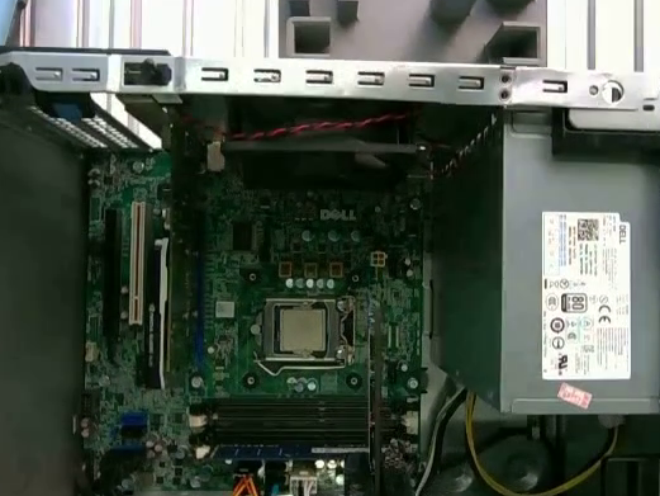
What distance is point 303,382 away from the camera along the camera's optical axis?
36.1 centimetres

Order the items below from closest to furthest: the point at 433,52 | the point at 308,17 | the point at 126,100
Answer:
the point at 126,100, the point at 308,17, the point at 433,52

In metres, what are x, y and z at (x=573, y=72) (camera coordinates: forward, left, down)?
(0.222, -0.108, -0.077)

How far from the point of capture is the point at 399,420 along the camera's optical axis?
0.352m

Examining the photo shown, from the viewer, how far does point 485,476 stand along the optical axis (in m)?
0.325

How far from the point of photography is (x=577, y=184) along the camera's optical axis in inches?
9.14

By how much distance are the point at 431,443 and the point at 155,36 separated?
1.208ft

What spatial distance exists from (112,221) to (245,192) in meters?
0.095

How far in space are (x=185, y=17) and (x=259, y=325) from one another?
0.788ft

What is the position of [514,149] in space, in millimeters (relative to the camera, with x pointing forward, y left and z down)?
(232, -86, -46)

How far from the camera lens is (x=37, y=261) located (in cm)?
30.8

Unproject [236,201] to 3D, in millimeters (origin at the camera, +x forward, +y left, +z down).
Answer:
(371, 68, -34)

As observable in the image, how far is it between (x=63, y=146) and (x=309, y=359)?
221mm

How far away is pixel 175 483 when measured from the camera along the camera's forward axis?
35.3cm

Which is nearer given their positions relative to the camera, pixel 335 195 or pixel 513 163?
pixel 513 163

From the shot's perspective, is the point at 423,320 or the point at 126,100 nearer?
the point at 126,100

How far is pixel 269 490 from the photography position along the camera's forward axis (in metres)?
0.329

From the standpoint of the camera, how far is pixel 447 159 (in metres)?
0.319

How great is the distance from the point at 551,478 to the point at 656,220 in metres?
0.233

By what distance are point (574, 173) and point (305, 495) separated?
25.5cm

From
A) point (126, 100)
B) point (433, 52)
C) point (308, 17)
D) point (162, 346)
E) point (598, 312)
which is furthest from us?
point (433, 52)

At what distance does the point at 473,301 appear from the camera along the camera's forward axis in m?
0.273

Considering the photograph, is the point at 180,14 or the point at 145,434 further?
the point at 180,14
